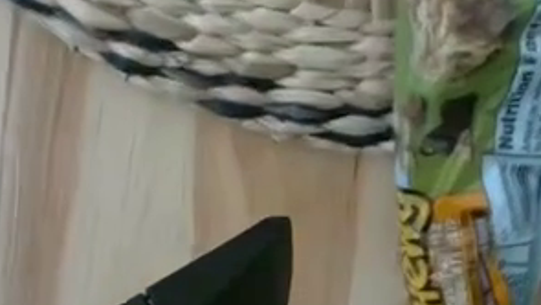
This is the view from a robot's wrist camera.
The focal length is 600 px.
In camera coordinates, point 149,274 has a depth of 15.0 centimetres.
Looking through the camera, the green-and-silver granola bar at 479,78 is about 10.7 centimetres away.
The vector from the green-and-silver granola bar at 479,78 to point 318,190 has a length of 4.8 centimetres.
Looking through the camera, point 37,263 is about 15.5 centimetres away.
The distance from the camera to point 512,103 is 10.8 centimetres.
Point 114,203 appears at a camera distance of 14.9 centimetres.
